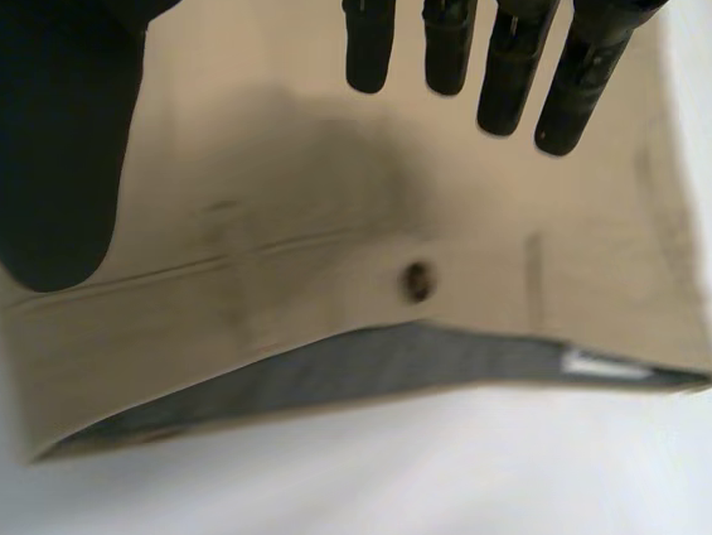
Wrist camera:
Distance of the point at (357, 502) relative to the point at (629, 347) in mm? Answer in JSON. -> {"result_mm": 199}
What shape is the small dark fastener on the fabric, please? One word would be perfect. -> Round
How far is the white label at (601, 366) to the point at (349, 493) in mm? Answer in JSON. -> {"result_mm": 172}
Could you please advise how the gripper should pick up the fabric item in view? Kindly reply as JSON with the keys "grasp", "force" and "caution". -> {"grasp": "pinch a fold or a free edge of the fabric between the fingers", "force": "gentle but firm enough to stop the fabric slipping", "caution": "lift slowly and avoid snagging the surface underneath"}
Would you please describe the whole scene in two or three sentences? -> A tan fabric item, which looks like a garment with a waistband, lies on a white surface. Its opening shows a grey lining, and the picture is rather blurry. Black gripper fingers reach in from the top and the left of the view.
Give the depth of the white label at (601, 366) relative to the camera. Answer in mm. Answer in JSON. -> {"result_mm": 302}
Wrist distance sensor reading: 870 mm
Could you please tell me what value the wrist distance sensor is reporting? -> The wrist distance sensor is reporting 870 mm.
